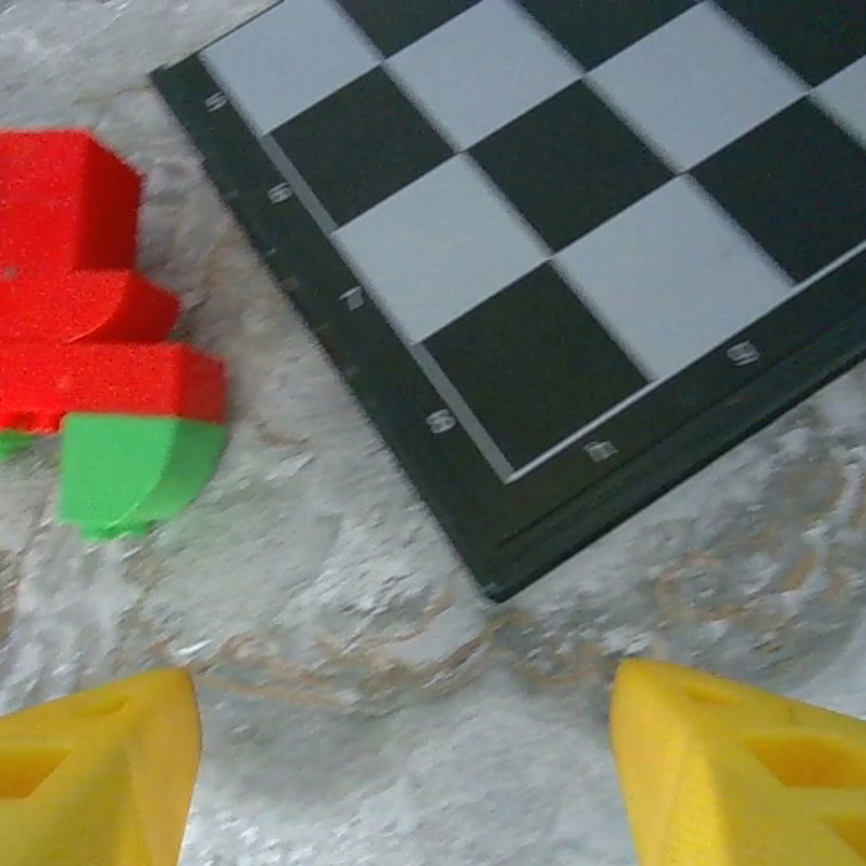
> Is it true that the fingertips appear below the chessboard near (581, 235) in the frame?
Yes.
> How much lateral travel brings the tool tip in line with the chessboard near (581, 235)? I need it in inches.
2 in right, more or less.
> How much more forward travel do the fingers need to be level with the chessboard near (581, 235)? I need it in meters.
About 0.11 m along the axis.
